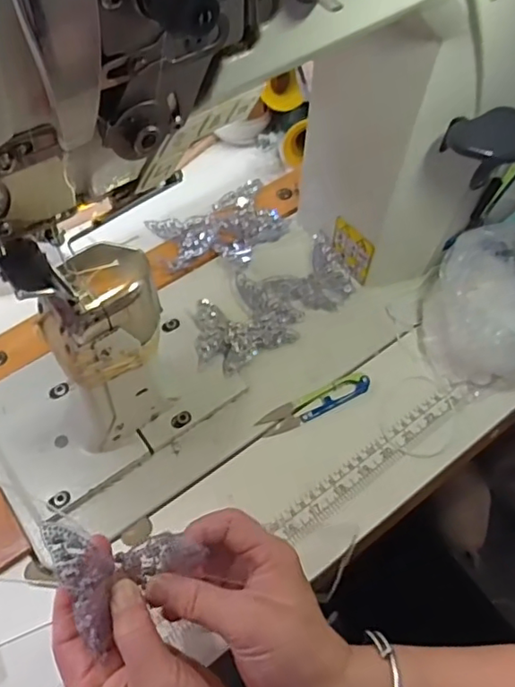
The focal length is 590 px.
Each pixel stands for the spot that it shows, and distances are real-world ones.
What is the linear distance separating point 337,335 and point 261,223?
0.482 feet

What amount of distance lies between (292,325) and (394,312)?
101 mm

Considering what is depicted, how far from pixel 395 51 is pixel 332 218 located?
18.4 cm

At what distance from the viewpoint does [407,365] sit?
0.54 metres

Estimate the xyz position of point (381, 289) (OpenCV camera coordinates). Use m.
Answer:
(0.120, -0.052, 0.576)

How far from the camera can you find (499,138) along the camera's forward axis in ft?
1.36

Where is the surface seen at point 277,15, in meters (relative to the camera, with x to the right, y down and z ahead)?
(0.008, -0.139, 0.246)

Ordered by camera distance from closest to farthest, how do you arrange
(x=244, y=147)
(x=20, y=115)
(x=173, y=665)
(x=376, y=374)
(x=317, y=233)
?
(x=20, y=115), (x=173, y=665), (x=376, y=374), (x=317, y=233), (x=244, y=147)

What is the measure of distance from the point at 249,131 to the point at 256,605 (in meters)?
0.58

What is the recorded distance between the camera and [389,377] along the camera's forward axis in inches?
20.89

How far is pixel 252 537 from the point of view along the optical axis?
351 mm

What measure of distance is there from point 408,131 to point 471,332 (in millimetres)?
164

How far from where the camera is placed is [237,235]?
601 mm

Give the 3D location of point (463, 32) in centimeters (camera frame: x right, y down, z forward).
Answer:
(12.3, -18.5, 35.0)

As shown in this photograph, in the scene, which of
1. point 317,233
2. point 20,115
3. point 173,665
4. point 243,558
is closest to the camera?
point 20,115

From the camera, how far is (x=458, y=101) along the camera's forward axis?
0.41m

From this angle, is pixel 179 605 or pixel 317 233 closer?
pixel 179 605

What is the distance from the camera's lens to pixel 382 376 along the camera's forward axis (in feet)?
1.75

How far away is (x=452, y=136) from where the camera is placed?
0.42 m

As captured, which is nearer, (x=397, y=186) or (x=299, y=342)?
(x=397, y=186)

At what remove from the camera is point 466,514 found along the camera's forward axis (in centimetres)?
67.6

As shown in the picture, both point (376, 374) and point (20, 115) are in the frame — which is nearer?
point (20, 115)

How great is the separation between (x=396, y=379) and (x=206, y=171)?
1.199 feet
